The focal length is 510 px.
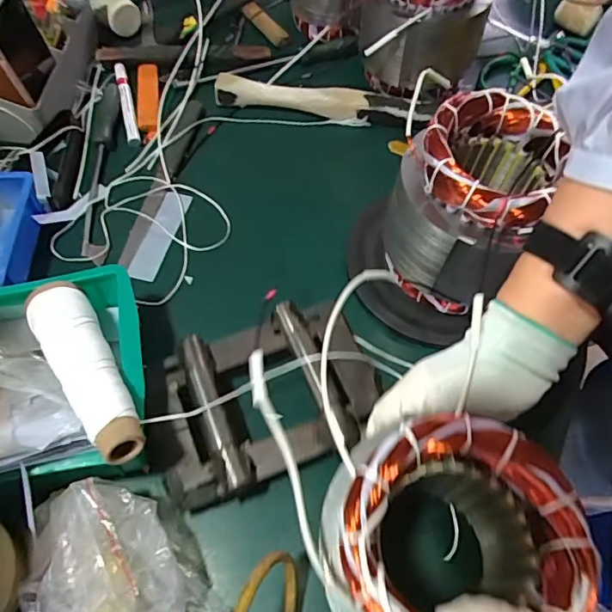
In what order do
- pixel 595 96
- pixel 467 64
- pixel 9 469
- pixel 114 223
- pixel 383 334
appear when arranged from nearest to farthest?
pixel 595 96 → pixel 9 469 → pixel 383 334 → pixel 114 223 → pixel 467 64

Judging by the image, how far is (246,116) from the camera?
0.670 m

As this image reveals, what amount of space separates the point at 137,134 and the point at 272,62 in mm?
226

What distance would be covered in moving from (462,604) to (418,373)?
0.456 ft

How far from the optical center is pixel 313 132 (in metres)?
0.665

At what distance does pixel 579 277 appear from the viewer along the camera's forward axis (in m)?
0.296

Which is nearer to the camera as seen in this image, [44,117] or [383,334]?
[383,334]

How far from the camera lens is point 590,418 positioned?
1.842 feet

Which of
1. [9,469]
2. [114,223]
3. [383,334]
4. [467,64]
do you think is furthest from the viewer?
[467,64]

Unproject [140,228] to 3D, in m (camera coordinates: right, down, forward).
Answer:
(-0.185, -0.087, 0.571)

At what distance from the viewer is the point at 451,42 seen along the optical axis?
624mm

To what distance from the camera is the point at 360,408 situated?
0.451 metres

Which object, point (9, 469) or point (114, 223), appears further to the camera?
point (114, 223)

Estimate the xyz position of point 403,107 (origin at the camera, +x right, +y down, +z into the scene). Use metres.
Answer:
(0.124, -0.252, 0.651)

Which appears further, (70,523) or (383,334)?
(383,334)

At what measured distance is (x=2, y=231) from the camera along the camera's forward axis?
1.812ft

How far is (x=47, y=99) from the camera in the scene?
1.990 ft

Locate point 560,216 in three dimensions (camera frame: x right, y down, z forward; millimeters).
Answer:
(152, -53, 304)

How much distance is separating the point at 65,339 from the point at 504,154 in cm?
41.0

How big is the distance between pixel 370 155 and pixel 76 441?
1.518 feet

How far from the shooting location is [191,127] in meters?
0.642

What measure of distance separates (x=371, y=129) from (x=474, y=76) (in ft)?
0.543

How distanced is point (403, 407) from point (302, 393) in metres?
0.160
